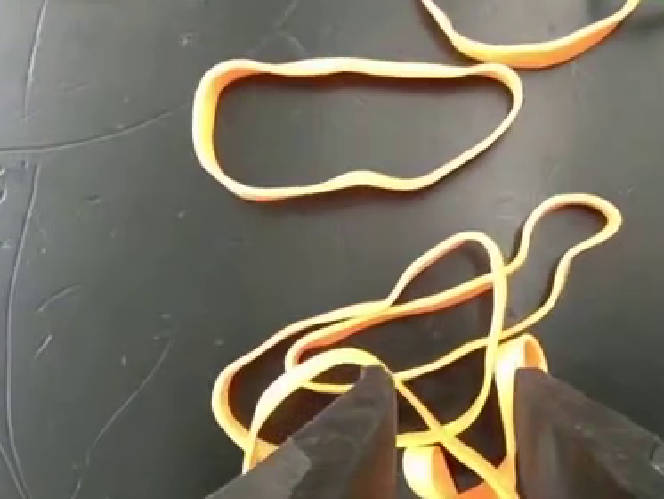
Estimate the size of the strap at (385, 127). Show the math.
Actual size ≈ 7.2 cm
Opposite edges: (192, 131), (507, 125)
Size in pixels = √((507 - 192)² + (131 - 125)²) = 315 px
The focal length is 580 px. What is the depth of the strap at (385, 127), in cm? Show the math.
Distance from the camera = focal length × actual size / size in pixels = 580 × 7.2 / 315 = 13.3 cm
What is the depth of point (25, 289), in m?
0.13
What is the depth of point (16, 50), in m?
0.14
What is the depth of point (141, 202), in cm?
13.4
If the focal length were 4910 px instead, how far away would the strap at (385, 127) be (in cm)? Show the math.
Distance from the camera = focal length × actual size / size in pixels = 4910 × 7.2 / 315 = 112.2 cm
